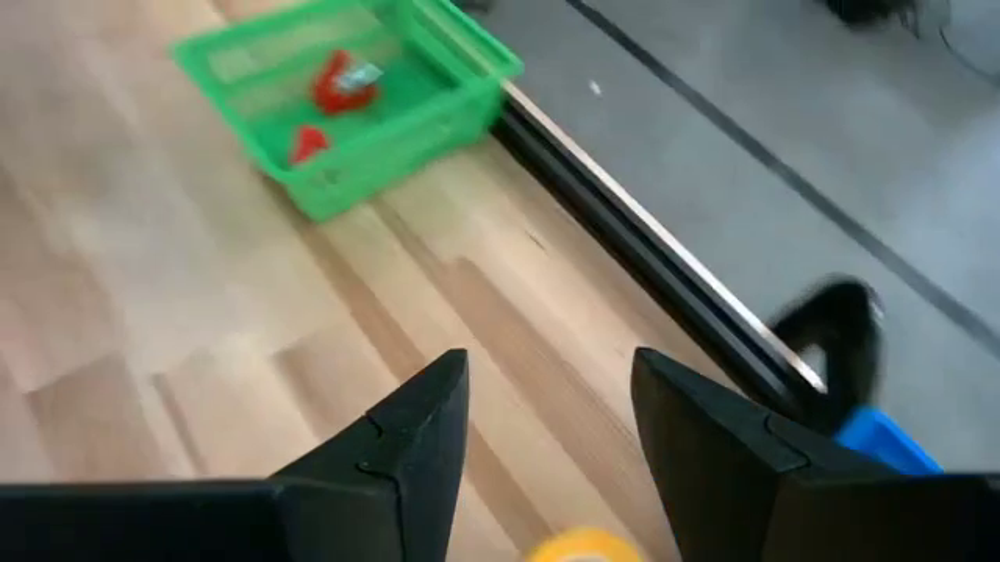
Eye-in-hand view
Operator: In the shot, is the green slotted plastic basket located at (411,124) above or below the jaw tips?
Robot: Above.
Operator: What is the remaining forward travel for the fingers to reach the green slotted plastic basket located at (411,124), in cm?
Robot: 17.3 cm.
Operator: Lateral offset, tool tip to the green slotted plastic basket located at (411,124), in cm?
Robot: 6.1 cm left.
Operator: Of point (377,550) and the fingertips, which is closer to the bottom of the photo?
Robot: Point (377,550).
